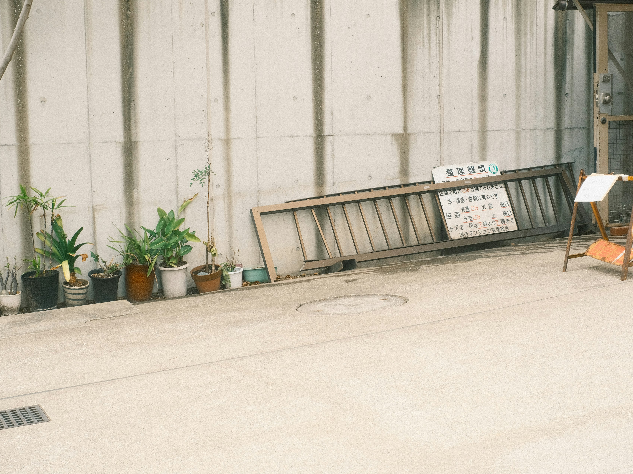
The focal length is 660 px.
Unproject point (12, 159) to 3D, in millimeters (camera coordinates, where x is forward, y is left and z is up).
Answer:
(6395, 2919, 740)

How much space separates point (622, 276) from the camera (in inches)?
237

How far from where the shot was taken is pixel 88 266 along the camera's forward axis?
22.3 ft

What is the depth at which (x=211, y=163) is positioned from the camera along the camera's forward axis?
285 inches

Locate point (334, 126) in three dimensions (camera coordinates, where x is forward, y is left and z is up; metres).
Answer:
(7.81, -0.21, 1.30)

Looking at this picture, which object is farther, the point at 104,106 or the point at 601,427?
the point at 104,106

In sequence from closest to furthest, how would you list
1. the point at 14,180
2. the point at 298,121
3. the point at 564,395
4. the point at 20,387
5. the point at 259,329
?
the point at 564,395 < the point at 20,387 < the point at 259,329 < the point at 14,180 < the point at 298,121

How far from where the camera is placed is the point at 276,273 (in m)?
7.60

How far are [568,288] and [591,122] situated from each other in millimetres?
4310

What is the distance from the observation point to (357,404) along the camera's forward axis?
3549 mm

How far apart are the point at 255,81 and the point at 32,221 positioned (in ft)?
9.08

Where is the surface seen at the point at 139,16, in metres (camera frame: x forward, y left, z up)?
(6.81, 1.81, 2.26)

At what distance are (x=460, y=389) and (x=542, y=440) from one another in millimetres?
712

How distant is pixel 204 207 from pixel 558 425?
192 inches

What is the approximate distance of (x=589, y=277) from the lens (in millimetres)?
6245

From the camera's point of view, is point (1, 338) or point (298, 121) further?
point (298, 121)

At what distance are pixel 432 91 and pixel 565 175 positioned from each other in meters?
2.24

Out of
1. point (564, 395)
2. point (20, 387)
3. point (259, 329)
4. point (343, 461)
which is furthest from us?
point (259, 329)

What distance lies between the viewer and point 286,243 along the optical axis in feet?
25.2

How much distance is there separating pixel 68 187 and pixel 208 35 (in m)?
2.18

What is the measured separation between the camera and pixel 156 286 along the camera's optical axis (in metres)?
7.10

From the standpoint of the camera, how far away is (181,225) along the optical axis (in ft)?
23.6

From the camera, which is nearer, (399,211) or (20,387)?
(20,387)
